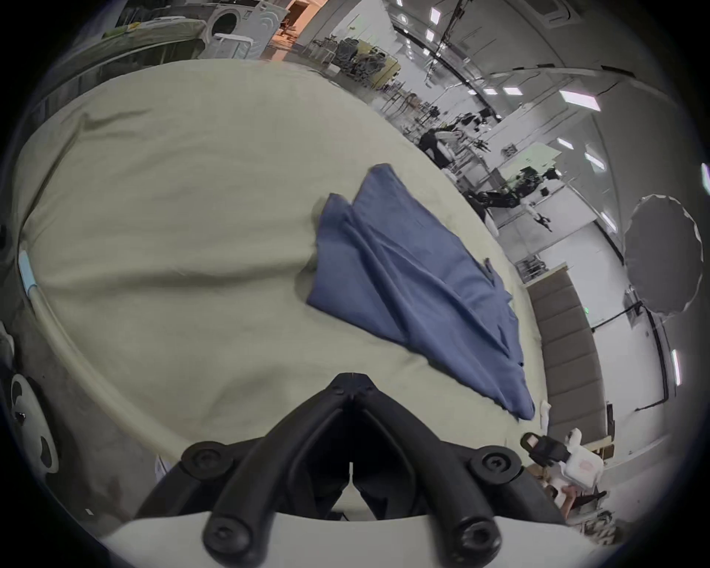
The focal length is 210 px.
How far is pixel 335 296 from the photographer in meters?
0.19

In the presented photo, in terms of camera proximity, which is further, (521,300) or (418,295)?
(521,300)

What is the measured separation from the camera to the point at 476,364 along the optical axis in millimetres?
291

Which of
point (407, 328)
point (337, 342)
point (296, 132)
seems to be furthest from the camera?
point (296, 132)

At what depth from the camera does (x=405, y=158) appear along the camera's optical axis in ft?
1.87

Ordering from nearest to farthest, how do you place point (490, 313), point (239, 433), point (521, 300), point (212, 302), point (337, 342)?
point (239, 433)
point (212, 302)
point (337, 342)
point (490, 313)
point (521, 300)

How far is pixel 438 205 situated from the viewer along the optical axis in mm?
523

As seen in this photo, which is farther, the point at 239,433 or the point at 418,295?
the point at 418,295

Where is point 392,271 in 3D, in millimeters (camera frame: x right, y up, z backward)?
(45, 17, -246)

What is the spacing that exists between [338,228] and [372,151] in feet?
1.05

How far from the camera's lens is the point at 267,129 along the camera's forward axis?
0.776 feet

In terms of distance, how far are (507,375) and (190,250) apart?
1.734ft

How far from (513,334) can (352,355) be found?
577 mm

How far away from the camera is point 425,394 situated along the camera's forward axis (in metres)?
0.21

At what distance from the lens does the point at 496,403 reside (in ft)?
0.99

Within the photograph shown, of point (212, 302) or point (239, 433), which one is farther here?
point (212, 302)

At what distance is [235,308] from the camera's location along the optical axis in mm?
134

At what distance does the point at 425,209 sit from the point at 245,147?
36.4 cm

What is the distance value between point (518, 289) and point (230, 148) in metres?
1.28

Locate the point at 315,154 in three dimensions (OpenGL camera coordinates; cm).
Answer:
(-6.0, 19.7, -27.5)

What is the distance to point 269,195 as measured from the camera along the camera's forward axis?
0.19 meters

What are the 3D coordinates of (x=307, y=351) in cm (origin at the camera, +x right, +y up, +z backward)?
(-3.7, -5.1, -15.5)

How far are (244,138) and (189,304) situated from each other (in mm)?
222
